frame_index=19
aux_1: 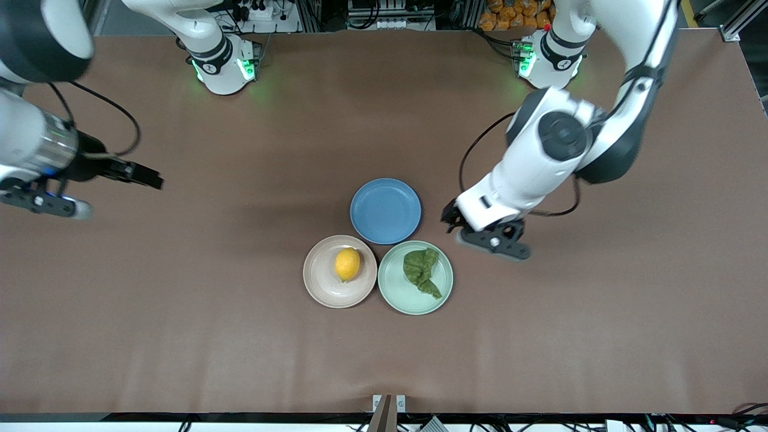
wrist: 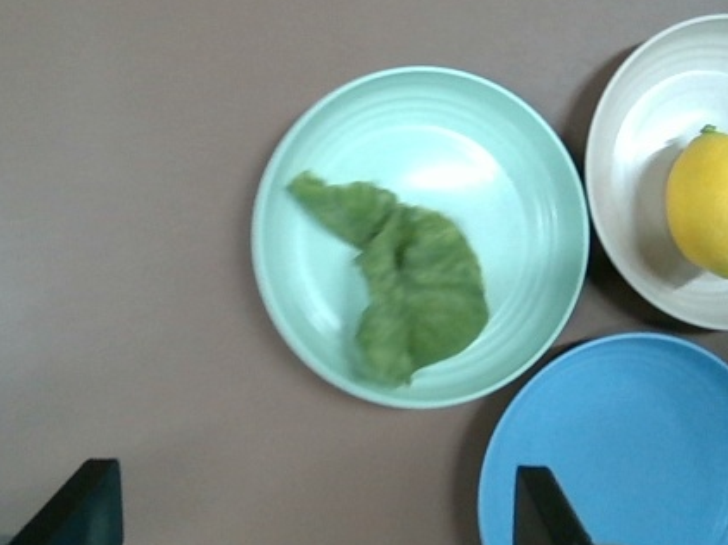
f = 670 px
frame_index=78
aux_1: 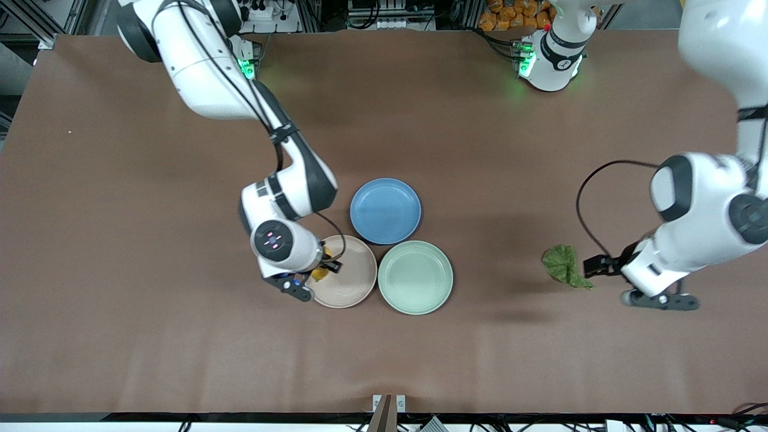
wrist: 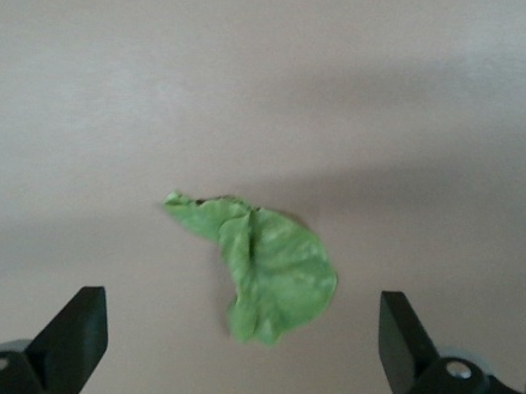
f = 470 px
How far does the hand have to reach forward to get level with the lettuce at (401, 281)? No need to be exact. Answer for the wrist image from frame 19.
The along-axis distance from the fingertips to the lettuce at (401, 281) works out to 0.23 metres.
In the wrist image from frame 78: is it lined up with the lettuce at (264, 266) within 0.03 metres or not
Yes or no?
No
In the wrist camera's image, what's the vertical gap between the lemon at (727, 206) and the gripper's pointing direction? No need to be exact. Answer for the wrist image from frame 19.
To line the gripper up with the lemon at (727, 206) in its own frame, it must move 0.06 metres up.
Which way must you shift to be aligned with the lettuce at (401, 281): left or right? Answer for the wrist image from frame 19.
The lettuce at (401, 281) is positioned to the gripper's right.
